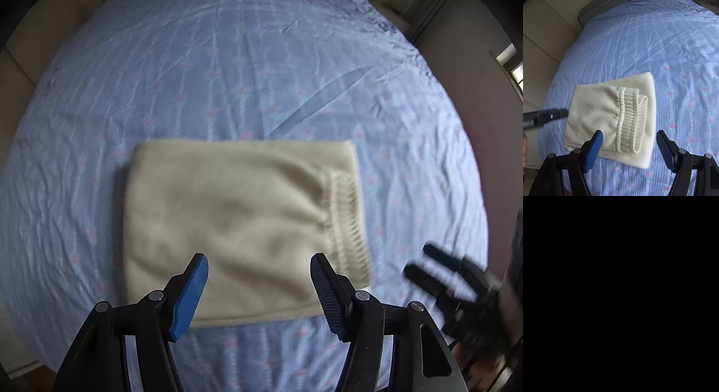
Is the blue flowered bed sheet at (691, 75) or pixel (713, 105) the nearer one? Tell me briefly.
Should be pixel (713, 105).
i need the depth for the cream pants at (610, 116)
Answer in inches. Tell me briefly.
Around 9.8 inches.
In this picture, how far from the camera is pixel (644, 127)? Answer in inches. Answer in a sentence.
It's roughly 9.1 inches from the lens.
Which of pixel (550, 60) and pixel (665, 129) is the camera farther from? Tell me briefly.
pixel (550, 60)
